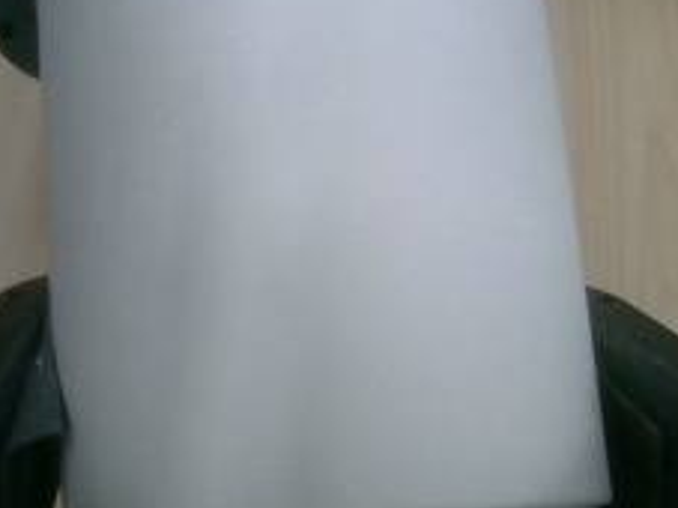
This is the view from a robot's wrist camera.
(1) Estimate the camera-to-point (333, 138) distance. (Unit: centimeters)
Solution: 6.7 centimeters
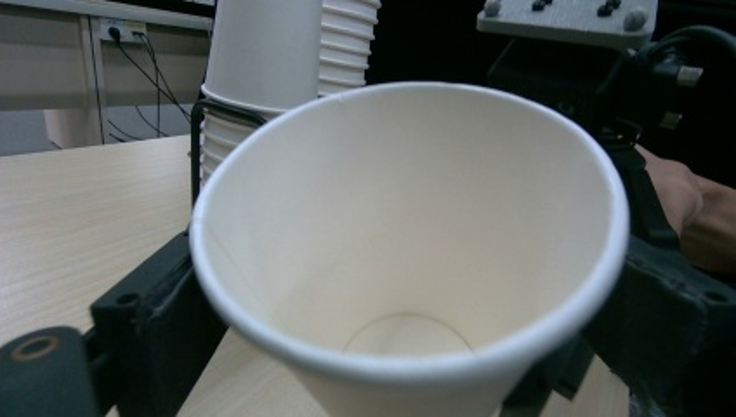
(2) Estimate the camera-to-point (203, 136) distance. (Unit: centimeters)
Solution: 27.7 centimeters
